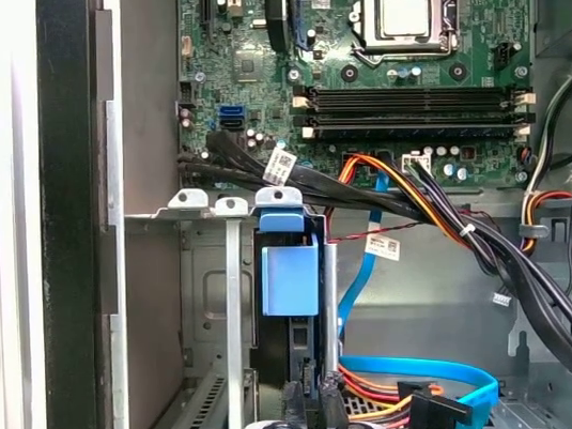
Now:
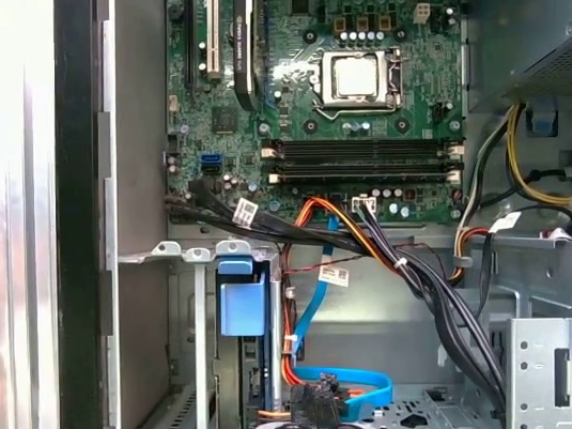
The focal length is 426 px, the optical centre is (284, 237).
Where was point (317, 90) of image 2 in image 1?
[357, 30]
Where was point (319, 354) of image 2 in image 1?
[356, 342]
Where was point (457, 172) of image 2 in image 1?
[527, 125]
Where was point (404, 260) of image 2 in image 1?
[472, 227]
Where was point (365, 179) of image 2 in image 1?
[416, 133]
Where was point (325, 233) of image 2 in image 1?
[375, 195]
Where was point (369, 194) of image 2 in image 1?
[421, 151]
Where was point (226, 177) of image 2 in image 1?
[249, 132]
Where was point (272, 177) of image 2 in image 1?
[306, 130]
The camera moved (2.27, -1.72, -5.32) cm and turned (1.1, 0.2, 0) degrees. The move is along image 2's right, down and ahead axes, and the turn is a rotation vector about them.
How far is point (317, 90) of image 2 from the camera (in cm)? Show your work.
Match in image 1: (357, 30)
Lens distortion: small
With the camera's turn undone = (357, 30) rotated by (-1.1, -0.2, 0) degrees = (355, 40)
Parallax in y = 40 - 90 = -50 px
Pixels from centre = 40 - 237 = -197 px
Depth = (focal length × move down - pixels from centre × move ahead) / parallax = (426 × (-1.72) - (-197) × (-5.32)) / (-50) = (-732.72 - 1048.04) / (-50) = -1780.76 / (-50) = 35.6 cm
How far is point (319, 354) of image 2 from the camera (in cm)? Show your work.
Match in image 1: (356, 342)
Lens distortion: small
With the camera's turn undone = (356, 342) rotated by (-1.1, -0.2, 0) degrees = (355, 351)
Parallax in x = 355 - 319 = 36 px
Pixels from centre = 355 - 284 = 71 px
Depth = (focal length × move right - pixels from centre × move ahead) / parallax = (426 × 2.27 - 71 × (-5.32)) / 36 = (967.02 - (-377.72)) / 36 = 1344.74 / 36 = 37.4 cm
